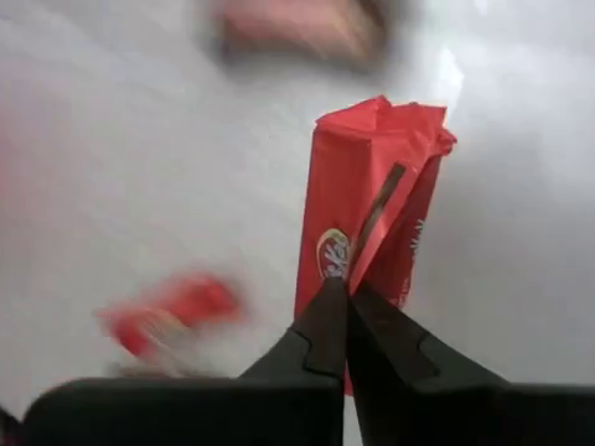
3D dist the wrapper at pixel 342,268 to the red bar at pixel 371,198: 2.0 centimetres
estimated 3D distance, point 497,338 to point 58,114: 28.6 centimetres
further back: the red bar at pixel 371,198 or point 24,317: point 24,317
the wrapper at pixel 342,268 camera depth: 10.3 centimetres
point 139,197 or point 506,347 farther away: point 139,197
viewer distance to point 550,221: 15.1 centimetres
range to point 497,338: 16.4 centimetres
